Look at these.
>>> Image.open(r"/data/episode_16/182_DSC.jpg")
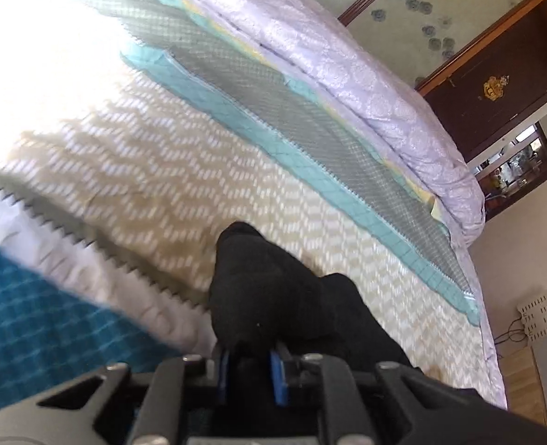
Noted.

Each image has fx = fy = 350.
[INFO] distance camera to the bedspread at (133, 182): 29.3 centimeters.
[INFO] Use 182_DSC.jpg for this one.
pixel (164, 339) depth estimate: 22.2 centimeters.
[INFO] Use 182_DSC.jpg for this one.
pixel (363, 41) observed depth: 196.9 centimeters.
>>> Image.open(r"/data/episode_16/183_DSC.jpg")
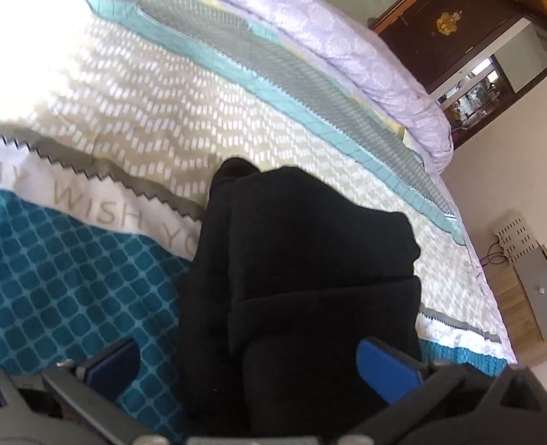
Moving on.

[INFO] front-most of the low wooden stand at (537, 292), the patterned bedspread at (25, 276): The patterned bedspread.
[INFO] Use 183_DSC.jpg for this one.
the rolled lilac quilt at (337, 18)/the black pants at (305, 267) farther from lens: The rolled lilac quilt.
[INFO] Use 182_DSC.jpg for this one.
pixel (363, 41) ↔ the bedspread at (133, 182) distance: 214.7 centimeters.
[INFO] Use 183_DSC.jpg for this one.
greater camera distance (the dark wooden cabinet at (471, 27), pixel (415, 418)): The dark wooden cabinet at (471, 27).
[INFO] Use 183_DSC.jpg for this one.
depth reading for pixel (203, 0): 63.4 centimeters.
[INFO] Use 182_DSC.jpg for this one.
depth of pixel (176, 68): 46.5 centimeters.
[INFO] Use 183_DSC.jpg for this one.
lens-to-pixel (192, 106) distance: 35.6 centimeters.
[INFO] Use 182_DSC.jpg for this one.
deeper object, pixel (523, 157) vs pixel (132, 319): Pixel (523, 157).
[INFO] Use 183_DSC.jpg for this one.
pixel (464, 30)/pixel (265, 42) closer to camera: Pixel (265, 42).
